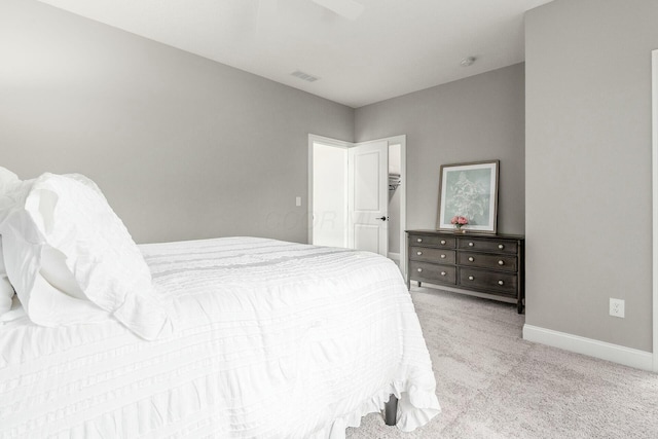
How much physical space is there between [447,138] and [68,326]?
4.54 meters

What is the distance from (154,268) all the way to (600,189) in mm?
2950

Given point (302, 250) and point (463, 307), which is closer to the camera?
point (302, 250)

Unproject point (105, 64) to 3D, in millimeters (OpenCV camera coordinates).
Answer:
(-2022, -1404, 3041)

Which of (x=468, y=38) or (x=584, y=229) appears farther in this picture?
(x=468, y=38)

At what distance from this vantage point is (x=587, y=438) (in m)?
1.56

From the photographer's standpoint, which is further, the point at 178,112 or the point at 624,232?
the point at 178,112

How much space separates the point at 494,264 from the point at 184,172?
343cm

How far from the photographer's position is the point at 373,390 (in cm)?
146

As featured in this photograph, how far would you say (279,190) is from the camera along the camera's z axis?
4457mm

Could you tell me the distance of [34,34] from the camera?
2689 millimetres

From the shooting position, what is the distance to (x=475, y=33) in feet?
10.6

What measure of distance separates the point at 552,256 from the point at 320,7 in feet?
9.11

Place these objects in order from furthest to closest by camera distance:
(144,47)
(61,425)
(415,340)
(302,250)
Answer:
(144,47)
(302,250)
(415,340)
(61,425)

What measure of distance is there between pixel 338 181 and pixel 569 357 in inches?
159

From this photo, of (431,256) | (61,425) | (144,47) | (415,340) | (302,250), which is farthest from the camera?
(431,256)

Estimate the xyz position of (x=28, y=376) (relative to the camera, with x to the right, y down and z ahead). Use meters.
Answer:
(-0.62, 0.32, 0.69)

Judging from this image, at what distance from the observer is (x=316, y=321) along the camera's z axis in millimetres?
1249

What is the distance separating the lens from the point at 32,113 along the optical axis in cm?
270

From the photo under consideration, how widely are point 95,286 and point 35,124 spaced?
281 centimetres

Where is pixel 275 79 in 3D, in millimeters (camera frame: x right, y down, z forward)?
(-699, -1811, 4355)

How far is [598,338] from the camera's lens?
2.48 metres

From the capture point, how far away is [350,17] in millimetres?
2523
